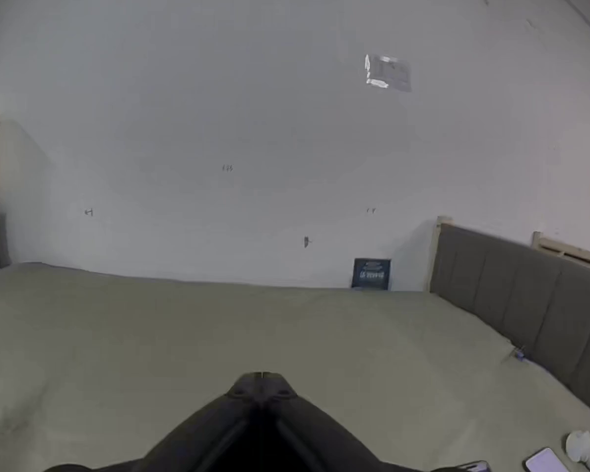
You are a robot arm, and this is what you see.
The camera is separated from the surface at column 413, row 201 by 120 centimetres.
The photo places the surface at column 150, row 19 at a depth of 92 centimetres.
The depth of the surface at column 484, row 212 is 126 centimetres.
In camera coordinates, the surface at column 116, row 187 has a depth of 103 centimetres.
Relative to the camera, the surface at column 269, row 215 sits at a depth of 113 centimetres.
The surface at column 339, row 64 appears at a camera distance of 107 centimetres.
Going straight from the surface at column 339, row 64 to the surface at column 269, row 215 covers 73 centimetres.
